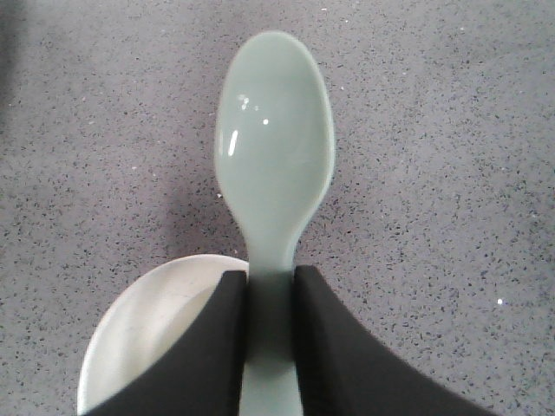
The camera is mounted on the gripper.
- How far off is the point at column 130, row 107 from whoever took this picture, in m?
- ~0.348 metres
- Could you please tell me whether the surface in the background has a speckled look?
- Yes, it is speckled.
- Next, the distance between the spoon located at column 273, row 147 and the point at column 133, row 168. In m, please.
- ~0.213 metres
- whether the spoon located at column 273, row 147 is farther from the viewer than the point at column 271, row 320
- yes
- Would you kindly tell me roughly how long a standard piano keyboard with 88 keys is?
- A standard 88-key piano keyboard is a little over 1.2 metres (about 4 feet) long.
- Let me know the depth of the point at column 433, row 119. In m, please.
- ~0.333 metres
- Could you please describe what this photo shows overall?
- A pale green spoon is held between the dark fingers of a gripper, with its bowl pointing towards the top of the photo. Beneath it is a grey speckled surface, and a round white dish is partly visible at the lower left, behind the gripper.
